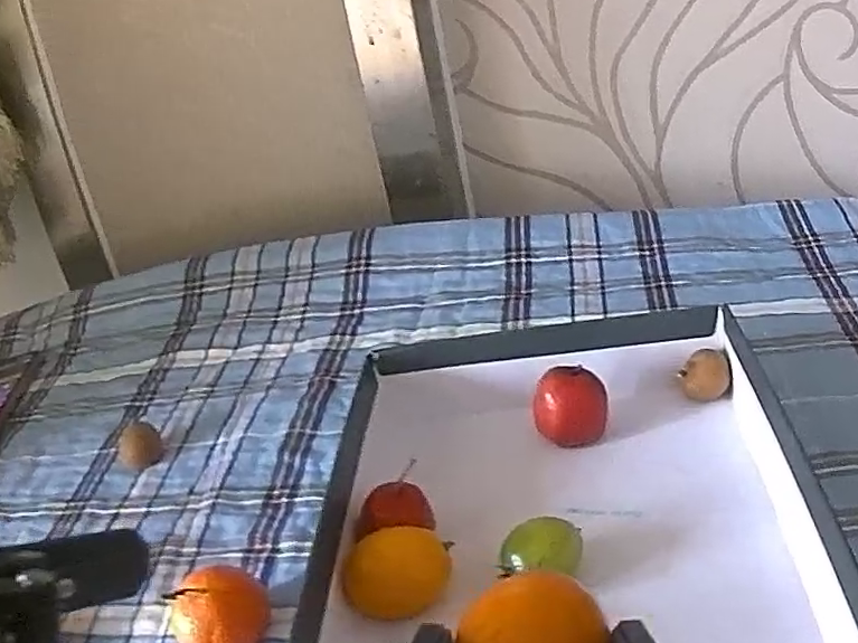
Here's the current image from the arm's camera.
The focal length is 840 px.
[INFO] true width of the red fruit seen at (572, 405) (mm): 33
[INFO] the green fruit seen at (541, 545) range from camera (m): 0.29
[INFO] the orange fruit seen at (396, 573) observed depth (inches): 11
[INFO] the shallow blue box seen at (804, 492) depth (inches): 11
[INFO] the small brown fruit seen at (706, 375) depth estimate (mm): 375
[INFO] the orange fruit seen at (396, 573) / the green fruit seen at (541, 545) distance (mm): 52
